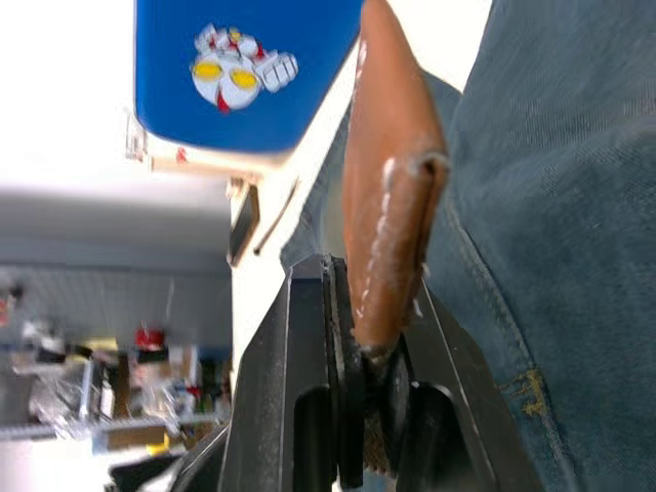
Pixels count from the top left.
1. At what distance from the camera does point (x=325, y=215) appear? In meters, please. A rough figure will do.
approximately 0.43 m
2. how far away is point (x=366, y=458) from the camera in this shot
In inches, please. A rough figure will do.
approximately 3 in
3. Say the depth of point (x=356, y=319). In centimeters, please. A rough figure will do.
approximately 6 cm
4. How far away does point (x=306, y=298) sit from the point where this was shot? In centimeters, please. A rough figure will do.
approximately 7 cm
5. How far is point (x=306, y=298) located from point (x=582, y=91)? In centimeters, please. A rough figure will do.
approximately 18 cm
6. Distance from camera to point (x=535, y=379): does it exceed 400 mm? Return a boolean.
false
